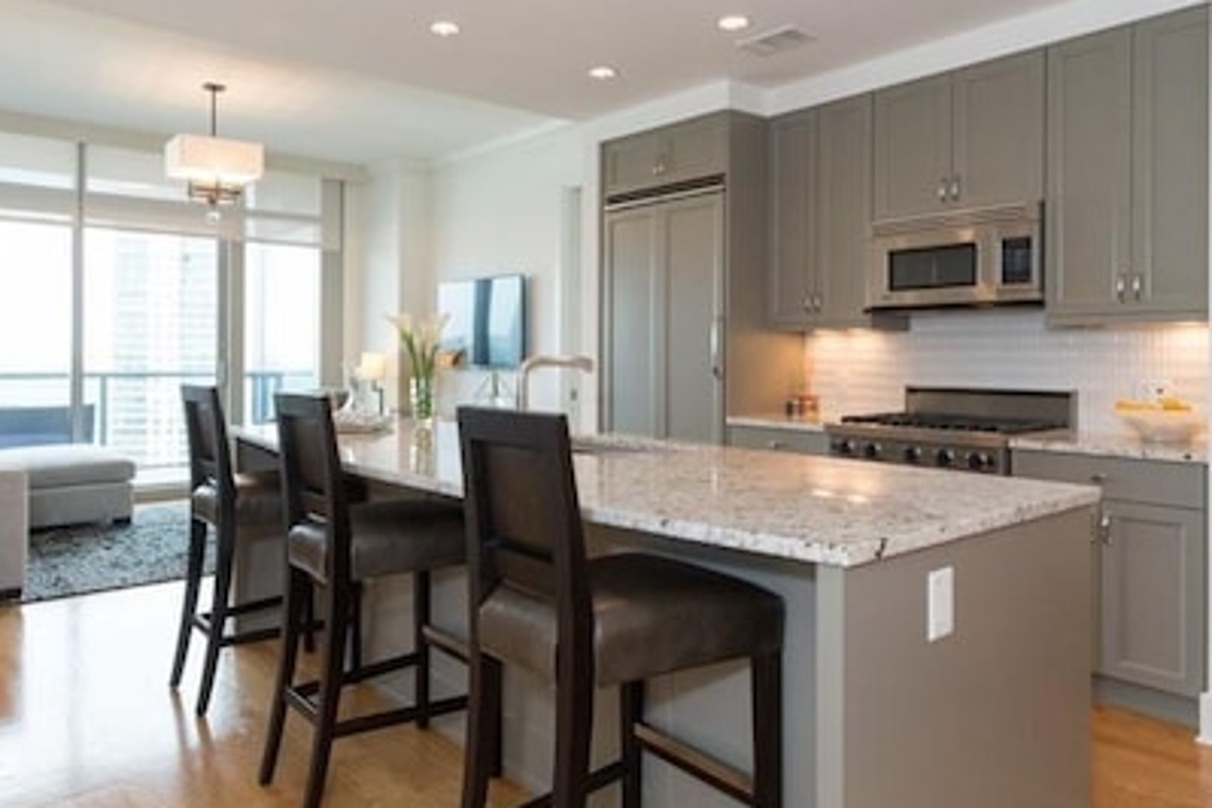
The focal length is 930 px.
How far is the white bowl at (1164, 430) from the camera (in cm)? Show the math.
Endpoints: (1118, 418), (1202, 418)
Real span ≈ 28.9 cm
Span in pixels = 1202 - 1118 = 84 px
Depth = focal length * real span / span in pixels = 930 * 28.9 / 84 = 320.0 cm
